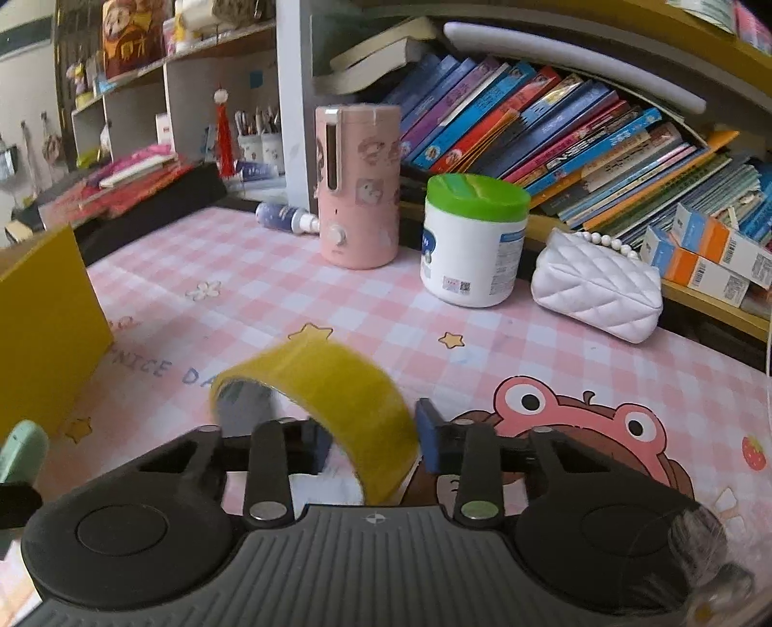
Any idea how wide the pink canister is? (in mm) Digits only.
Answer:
79
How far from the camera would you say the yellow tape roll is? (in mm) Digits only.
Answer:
125
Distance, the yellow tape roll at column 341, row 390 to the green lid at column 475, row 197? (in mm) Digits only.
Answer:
209
